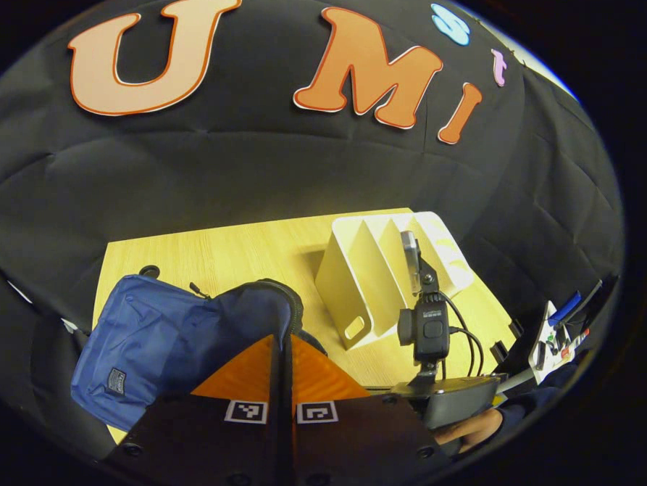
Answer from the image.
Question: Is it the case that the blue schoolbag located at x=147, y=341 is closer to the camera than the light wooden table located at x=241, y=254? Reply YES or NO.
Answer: YES

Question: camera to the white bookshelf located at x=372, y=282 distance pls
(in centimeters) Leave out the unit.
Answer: 48.2

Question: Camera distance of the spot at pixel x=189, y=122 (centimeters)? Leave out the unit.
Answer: 31.7

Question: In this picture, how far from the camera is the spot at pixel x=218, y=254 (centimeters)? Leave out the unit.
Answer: 53.7

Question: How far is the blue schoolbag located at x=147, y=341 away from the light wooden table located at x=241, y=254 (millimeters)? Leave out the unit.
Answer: 346

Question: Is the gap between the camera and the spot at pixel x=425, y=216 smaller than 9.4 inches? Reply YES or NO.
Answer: NO

